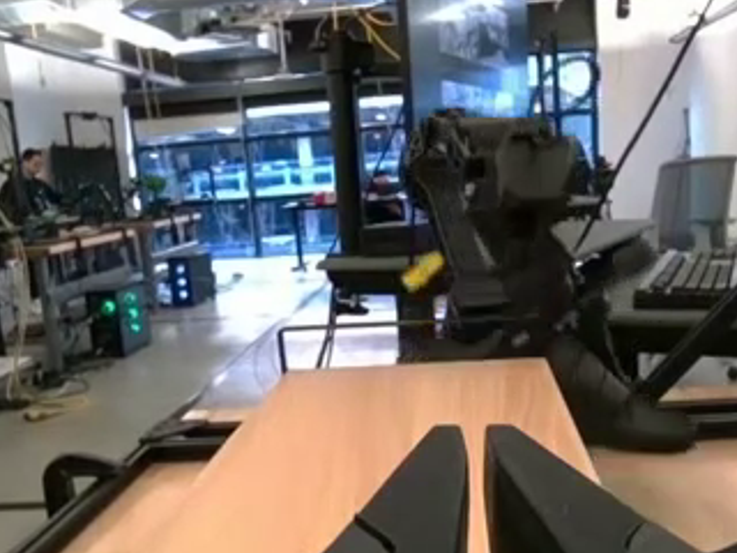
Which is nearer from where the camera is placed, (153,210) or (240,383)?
(240,383)

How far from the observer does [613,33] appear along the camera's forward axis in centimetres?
495.0

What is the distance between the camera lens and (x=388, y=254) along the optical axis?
1252mm

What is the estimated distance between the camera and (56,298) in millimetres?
3801

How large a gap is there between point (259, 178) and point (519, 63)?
3.745 m

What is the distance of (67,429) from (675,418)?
9.623 ft

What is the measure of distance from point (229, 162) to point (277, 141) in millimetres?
367

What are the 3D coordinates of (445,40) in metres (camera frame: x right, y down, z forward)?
(0.123, -0.374, 1.203)

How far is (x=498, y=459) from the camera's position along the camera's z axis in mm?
91

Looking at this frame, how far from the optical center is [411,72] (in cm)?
110.1

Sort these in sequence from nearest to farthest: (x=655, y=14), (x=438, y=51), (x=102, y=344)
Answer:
(x=438, y=51) → (x=102, y=344) → (x=655, y=14)

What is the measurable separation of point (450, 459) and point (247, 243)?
518.5 cm

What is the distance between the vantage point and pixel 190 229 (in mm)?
5143

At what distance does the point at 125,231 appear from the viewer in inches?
176.85

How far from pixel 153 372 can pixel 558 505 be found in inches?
156.77

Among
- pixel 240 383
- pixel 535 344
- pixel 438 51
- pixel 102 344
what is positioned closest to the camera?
pixel 535 344

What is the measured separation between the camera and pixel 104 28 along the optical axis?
192.87 inches

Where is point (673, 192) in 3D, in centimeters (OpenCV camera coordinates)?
(135.4, -37.1, 327.6)

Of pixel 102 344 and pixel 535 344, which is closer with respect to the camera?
pixel 535 344

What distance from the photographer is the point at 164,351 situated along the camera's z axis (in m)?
4.275

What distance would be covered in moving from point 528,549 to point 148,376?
12.950 ft

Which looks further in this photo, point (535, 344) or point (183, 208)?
point (183, 208)

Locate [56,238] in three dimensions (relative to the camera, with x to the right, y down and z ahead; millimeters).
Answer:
(-1603, -191, 3906)
